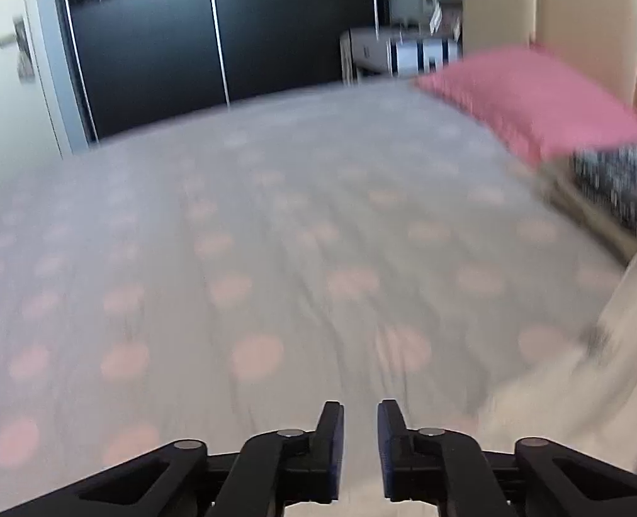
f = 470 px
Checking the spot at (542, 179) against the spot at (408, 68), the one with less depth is the spot at (542, 179).
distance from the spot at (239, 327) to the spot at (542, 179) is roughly 68.8 centimetres
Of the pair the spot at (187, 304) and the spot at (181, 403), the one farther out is the spot at (187, 304).
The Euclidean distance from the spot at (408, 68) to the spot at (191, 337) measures 169.9 centimetres.
